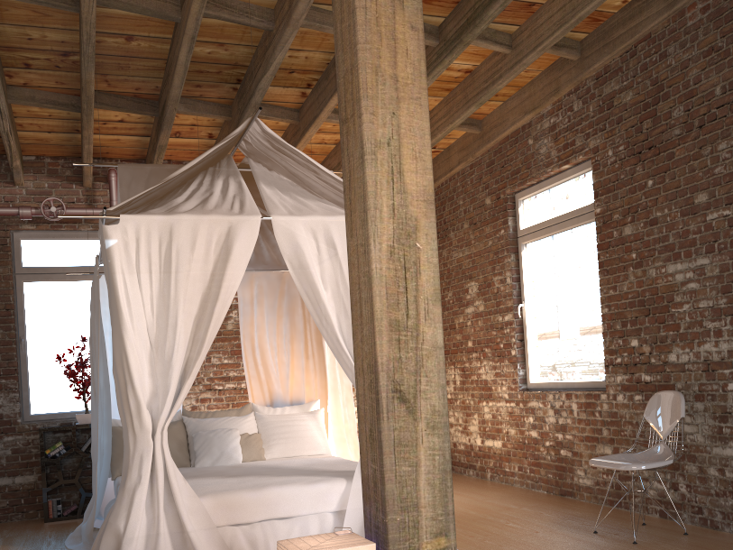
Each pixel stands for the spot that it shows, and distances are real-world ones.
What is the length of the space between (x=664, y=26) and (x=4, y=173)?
18.9 feet

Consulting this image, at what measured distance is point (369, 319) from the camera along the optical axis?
122 inches

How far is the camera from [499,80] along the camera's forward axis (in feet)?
20.2

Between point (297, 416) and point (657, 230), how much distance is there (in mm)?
3220

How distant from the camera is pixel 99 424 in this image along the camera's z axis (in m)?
5.70

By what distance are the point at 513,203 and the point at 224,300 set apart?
11.8ft

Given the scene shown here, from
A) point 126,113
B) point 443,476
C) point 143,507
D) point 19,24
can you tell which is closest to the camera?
point 443,476

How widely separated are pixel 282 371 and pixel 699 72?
155 inches

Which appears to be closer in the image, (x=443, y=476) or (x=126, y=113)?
(x=443, y=476)

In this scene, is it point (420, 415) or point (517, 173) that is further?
point (517, 173)

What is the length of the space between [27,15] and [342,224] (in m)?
2.40

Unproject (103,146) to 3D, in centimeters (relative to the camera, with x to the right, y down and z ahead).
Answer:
(-243, -117, 758)

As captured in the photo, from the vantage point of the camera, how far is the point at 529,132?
6.95 metres

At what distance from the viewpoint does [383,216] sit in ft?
10.2

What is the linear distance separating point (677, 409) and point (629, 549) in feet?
3.20

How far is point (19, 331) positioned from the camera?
24.6ft

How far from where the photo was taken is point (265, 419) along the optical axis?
6.58 meters

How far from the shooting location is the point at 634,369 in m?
5.60

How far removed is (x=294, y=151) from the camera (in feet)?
16.1

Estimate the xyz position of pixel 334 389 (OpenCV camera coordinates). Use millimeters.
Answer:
(-257, 939, 6506)

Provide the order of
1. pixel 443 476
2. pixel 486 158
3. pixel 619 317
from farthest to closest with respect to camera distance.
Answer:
pixel 486 158, pixel 619 317, pixel 443 476

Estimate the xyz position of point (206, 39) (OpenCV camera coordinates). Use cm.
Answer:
(-111, -160, 571)

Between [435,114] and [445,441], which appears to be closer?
[445,441]
